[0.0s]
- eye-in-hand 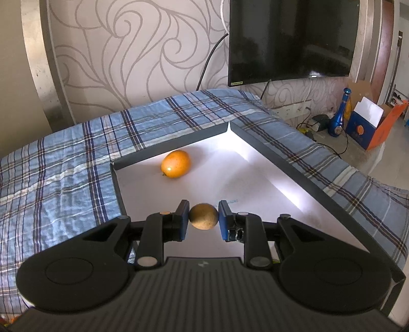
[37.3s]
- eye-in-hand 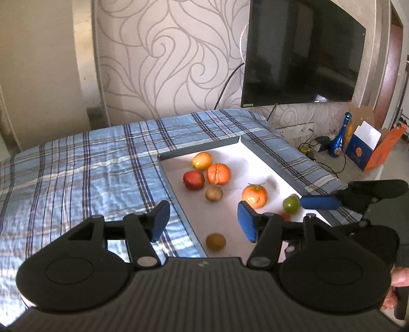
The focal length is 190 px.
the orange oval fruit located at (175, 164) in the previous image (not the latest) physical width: 0.038 m.
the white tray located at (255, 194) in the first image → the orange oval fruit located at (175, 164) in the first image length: 0.100 m.
